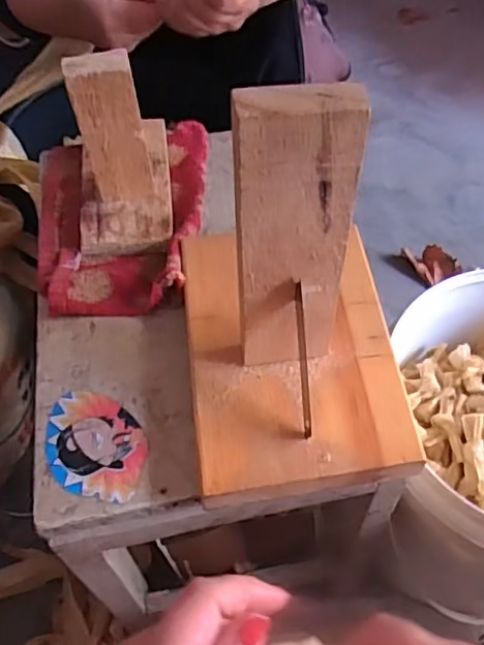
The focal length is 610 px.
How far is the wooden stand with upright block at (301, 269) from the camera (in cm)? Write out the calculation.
Edges: (245, 88), (306, 488)
Real size ~ 22.9 cm
Apparent size = sqrt((306 - 245)**2 + (488 - 88)**2) = 405 px
Depth = focal length * real size / apparent size = 610 * 22.9 / 405 = 34.5 cm
